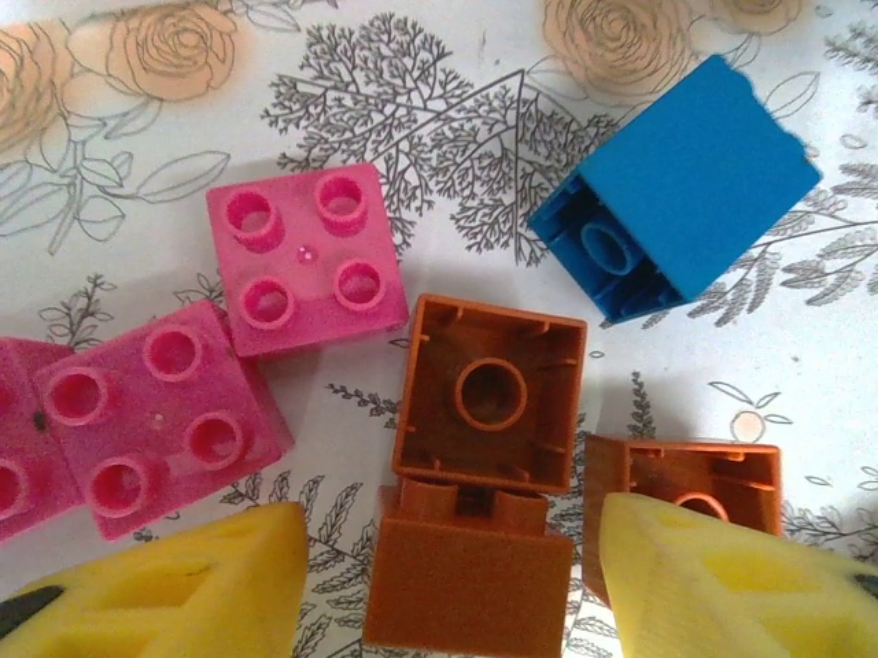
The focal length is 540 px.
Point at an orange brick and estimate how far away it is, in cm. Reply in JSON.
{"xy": [467, 594], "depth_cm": 8.2}
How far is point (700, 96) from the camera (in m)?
0.098
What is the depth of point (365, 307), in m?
0.093
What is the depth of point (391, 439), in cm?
11.4
